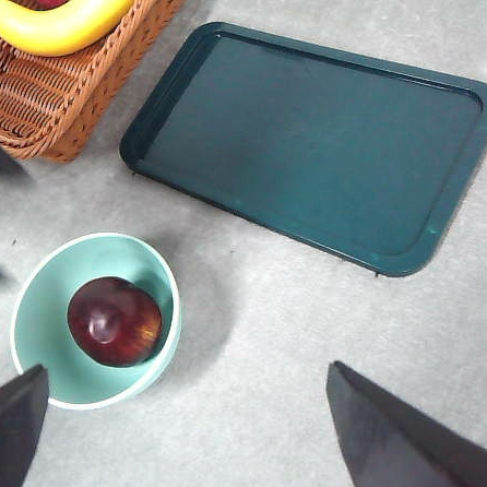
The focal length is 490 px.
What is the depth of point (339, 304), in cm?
33.6
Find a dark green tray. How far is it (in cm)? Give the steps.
Pixel: (315, 142)
Opposite edges: (167, 68), (465, 193)
Apparent span = sqrt((465 - 167)^2 + (193 - 68)^2) = 323 px
Actual span ≈ 27.1 cm
Depth = focal length * actual span / apparent span = 490 * 27.1 / 323 = 41.1 cm
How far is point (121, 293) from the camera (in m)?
0.331
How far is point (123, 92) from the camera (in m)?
0.465
